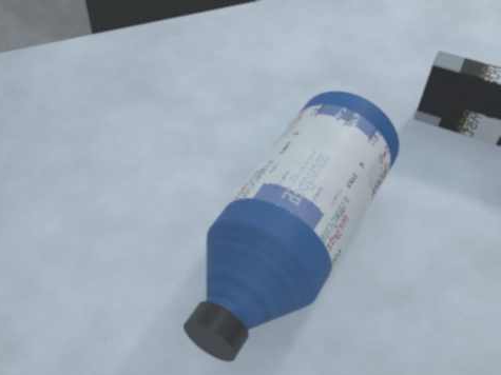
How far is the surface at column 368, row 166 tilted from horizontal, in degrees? 50°.
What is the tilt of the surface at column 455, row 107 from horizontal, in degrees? 90°.
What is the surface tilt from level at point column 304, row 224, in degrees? 26°.
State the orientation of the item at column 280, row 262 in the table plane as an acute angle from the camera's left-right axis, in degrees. 60°.
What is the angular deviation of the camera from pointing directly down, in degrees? 40°.
